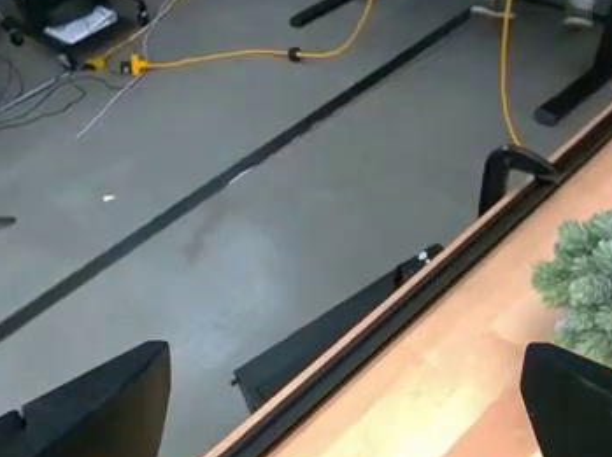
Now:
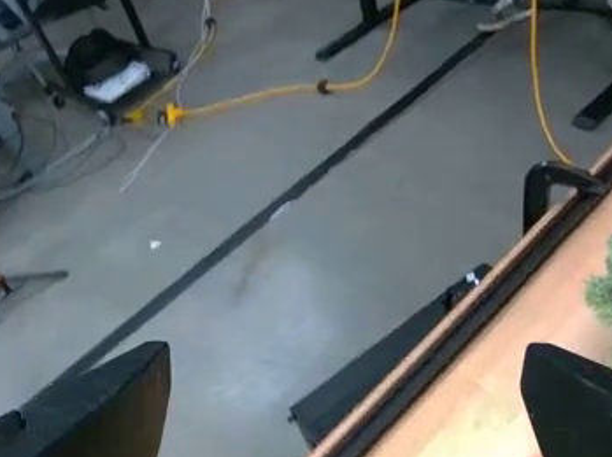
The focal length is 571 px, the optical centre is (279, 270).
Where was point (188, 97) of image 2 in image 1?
[155, 49]
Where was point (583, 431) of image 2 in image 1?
on the gripper
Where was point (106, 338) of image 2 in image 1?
[52, 289]
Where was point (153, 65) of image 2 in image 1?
[120, 12]
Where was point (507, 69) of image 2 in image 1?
[476, 56]
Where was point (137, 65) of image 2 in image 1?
[103, 10]
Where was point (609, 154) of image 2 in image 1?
[567, 146]
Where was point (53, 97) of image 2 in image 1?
[11, 33]
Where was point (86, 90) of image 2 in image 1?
[48, 30]
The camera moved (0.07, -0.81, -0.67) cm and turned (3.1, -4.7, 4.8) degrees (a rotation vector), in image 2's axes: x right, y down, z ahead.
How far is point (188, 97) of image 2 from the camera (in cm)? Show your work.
Match in image 1: (155, 49)
Lens distortion: small
With the camera's turn undone = (155, 49) rotated by (-3.1, 4.7, -4.8) degrees = (189, 96)
Disparity in x = 189 - 188 = 1 px, too small to triangulate
Estimated depth: about 295.6 cm
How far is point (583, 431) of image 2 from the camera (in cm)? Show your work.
Match in image 1: it moves with the camera, so can't triangulate
Estimated depth: about 8.6 cm
